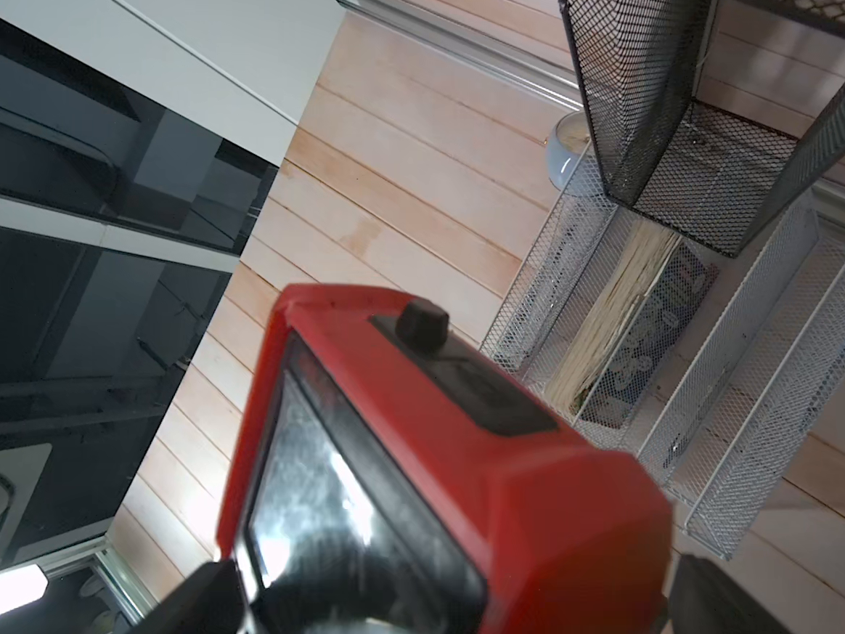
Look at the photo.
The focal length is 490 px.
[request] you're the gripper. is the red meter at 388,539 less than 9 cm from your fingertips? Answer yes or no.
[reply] yes
